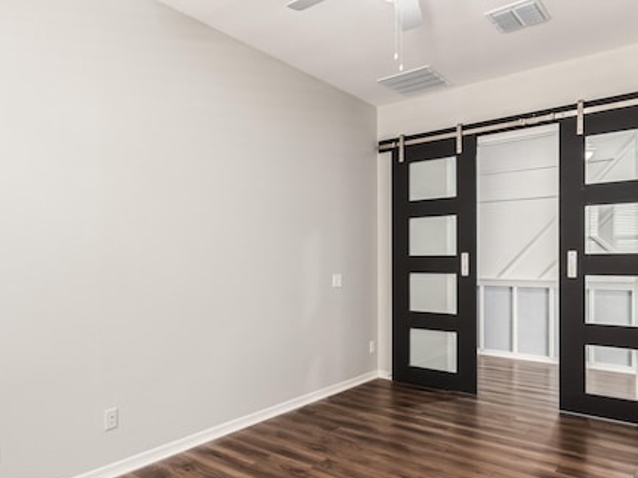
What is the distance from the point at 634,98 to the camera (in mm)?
3546

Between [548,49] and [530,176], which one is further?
[530,176]

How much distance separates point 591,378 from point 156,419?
3.28 m

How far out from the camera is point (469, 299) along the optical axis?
171 inches

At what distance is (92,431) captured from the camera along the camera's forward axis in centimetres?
269

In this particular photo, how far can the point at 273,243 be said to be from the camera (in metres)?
3.86

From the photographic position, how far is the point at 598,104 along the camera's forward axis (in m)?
3.70

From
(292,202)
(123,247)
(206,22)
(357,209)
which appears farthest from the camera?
(357,209)

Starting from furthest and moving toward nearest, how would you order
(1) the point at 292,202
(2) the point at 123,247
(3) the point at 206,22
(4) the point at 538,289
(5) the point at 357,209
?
(4) the point at 538,289 → (5) the point at 357,209 → (1) the point at 292,202 → (3) the point at 206,22 → (2) the point at 123,247

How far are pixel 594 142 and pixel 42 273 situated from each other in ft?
12.9

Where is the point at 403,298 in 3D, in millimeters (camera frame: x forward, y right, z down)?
(4814, 869, 614)

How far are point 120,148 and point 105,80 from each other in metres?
0.39

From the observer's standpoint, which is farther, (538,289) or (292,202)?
(538,289)

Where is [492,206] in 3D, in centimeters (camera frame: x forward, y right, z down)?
(626, 230, -42)

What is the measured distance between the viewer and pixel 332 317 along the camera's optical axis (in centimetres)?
443

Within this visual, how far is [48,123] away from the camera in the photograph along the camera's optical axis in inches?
102

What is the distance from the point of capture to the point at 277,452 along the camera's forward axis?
10.1 ft

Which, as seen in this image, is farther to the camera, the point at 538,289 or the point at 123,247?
the point at 538,289

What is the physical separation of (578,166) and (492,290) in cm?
276

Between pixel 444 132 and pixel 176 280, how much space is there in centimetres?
286

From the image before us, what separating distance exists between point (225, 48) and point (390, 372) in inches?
135

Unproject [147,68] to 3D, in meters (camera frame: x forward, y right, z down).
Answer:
(3.06, -1.07, -1.06)

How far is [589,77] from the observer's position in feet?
12.6
